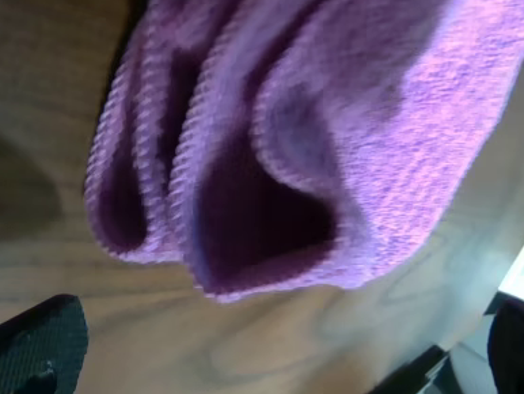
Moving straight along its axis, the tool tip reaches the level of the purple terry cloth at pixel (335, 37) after 2.3 cm.
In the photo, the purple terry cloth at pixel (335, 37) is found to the right of the gripper.
